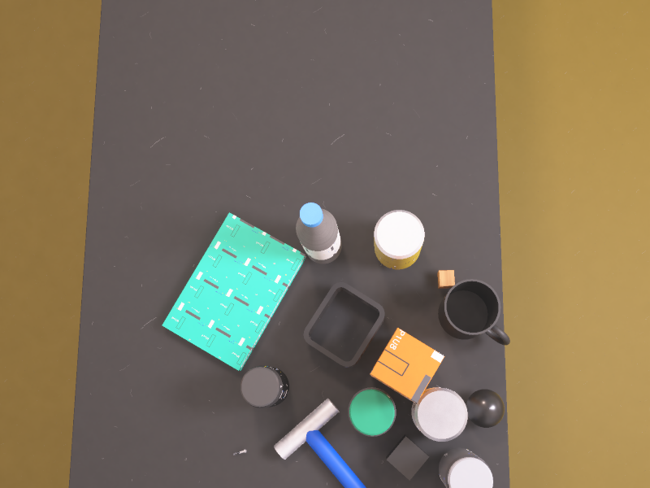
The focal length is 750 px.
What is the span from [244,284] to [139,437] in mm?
292

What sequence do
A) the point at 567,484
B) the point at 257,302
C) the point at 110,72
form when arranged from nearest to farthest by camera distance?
the point at 257,302 → the point at 110,72 → the point at 567,484

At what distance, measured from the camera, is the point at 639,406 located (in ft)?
5.858

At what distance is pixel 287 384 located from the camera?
3.771 ft

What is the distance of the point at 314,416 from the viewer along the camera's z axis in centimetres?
114.4

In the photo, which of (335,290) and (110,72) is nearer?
(335,290)

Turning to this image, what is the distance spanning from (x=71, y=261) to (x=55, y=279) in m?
0.060

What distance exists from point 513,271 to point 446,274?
750 mm

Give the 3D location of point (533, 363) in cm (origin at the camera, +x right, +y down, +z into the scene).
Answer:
(50.6, 29.1, 182.1)

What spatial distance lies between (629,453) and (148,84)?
1365 mm

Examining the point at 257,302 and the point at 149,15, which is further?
the point at 149,15

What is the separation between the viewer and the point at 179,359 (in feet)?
3.935

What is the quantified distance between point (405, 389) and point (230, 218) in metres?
0.422

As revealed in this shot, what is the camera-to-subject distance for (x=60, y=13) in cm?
208.4

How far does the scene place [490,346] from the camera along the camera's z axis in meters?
1.170

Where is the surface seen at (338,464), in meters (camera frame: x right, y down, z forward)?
(0.020, 0.332, 1.128)

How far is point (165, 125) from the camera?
127.5 cm

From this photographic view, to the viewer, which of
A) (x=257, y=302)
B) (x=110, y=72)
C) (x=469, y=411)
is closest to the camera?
(x=469, y=411)

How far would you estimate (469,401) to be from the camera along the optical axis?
3.673 ft

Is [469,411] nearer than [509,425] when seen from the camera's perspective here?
Yes

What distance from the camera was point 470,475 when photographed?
1.002 meters

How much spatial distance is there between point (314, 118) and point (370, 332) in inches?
14.78

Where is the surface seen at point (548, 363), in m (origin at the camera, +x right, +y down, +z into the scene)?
(0.543, 0.289, 1.819)
